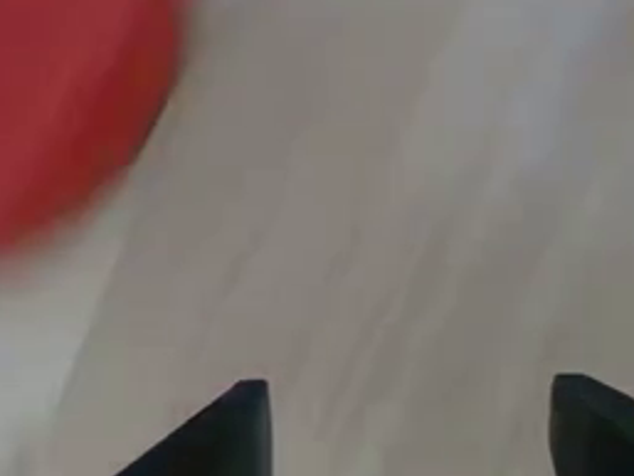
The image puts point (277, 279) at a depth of 17.6 cm.
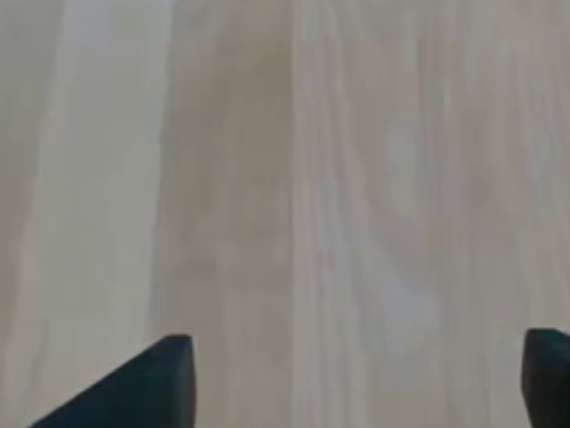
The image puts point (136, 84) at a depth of 26.8 cm.
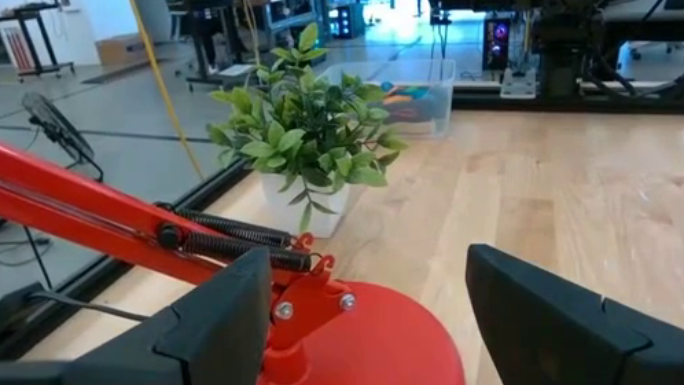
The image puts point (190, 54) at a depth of 517.3 cm.
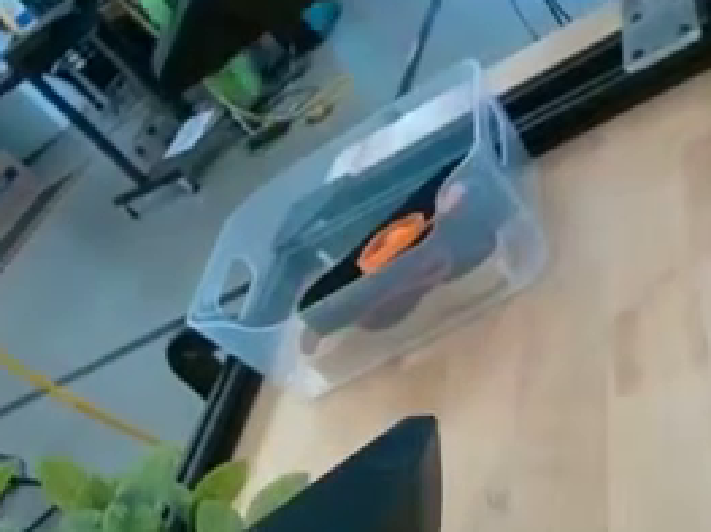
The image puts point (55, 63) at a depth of 429.3 cm.
